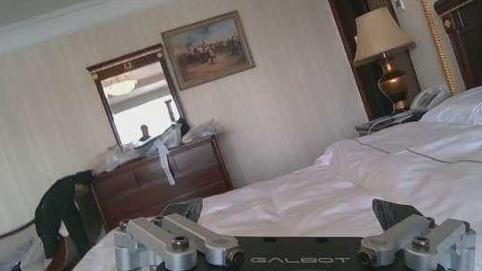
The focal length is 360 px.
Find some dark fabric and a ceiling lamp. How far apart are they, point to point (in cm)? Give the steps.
Dark fabric: pixel (57, 208), depth ≈ 271.9 cm
Ceiling lamp: pixel (120, 85), depth ≈ 351.8 cm
Difference in the image plane ≈ 102.5 cm
Depth difference = 351.8 - 271.9 = 79.9 cm
Total distance = √(difference in the image plane² + depth difference²) = √(102.5² + 79.9²) = 130.0 cm
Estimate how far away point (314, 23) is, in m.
3.797
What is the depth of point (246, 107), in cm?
371.4
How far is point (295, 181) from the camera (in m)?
1.573
